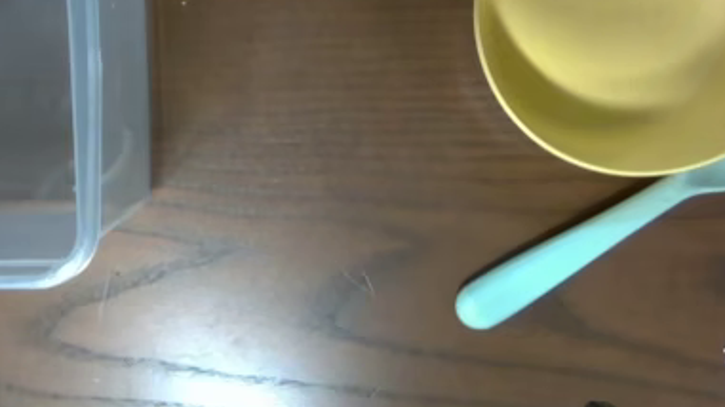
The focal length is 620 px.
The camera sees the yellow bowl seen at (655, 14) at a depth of 26.8 centimeters.
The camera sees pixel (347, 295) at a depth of 28.3 centimeters.
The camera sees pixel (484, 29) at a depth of 24.1 centimeters.
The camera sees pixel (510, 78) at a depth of 26.2 centimeters.
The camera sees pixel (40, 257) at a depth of 27.6 centimeters.
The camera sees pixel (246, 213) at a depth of 27.6 centimeters.
